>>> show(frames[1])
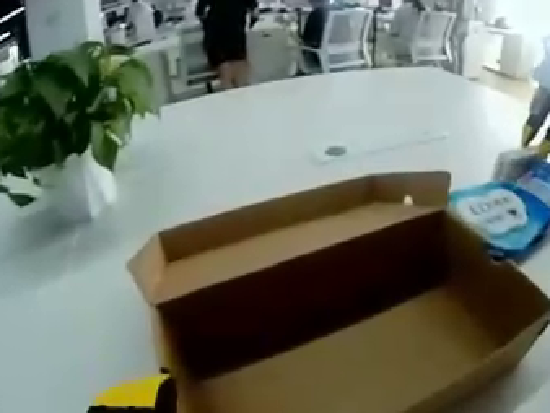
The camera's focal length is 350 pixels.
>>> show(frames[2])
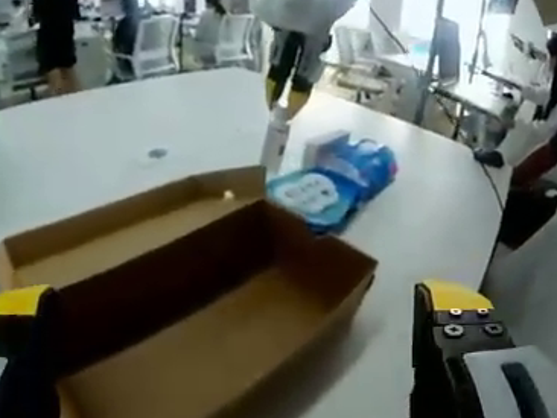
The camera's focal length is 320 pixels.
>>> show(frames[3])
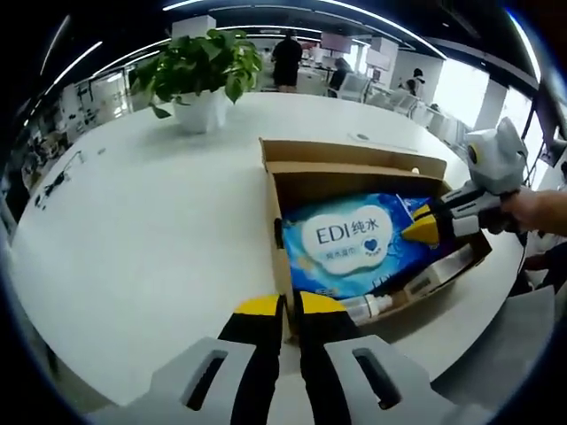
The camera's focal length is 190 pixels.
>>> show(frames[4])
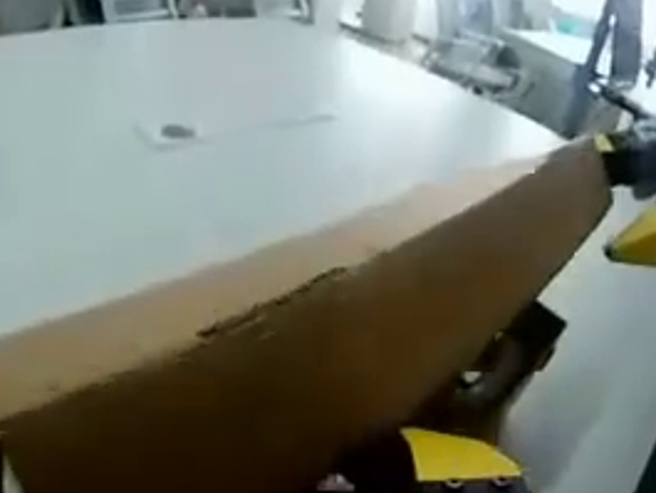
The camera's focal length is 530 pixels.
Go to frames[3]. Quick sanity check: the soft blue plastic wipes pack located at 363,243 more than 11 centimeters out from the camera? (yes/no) Yes
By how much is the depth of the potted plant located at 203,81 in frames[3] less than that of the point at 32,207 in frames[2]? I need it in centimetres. 8.7
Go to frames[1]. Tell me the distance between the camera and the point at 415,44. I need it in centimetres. 274.3
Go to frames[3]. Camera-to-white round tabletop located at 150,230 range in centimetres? 22.5
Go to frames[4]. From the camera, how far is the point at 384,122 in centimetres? 77.8
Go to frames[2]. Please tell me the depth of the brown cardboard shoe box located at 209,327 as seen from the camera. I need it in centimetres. 31.7
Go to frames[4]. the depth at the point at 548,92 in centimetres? 237.1
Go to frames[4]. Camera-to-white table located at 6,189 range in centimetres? 43.4
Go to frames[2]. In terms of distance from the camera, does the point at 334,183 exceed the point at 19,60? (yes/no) No
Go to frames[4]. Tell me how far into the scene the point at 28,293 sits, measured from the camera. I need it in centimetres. 33.7
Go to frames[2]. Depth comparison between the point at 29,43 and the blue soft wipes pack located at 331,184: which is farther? point at 29,43
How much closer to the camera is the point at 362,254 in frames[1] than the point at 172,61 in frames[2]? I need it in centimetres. 233.9
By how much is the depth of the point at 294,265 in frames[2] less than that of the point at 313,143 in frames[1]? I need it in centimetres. 29.6
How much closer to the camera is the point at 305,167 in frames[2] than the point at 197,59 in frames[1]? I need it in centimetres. 228.4
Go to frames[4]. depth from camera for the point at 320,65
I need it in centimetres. 98.6
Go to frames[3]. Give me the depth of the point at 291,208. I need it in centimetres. 22.5
